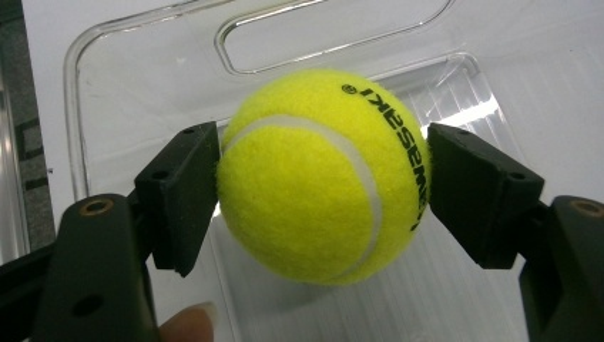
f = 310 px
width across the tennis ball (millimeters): 67
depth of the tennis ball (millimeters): 82
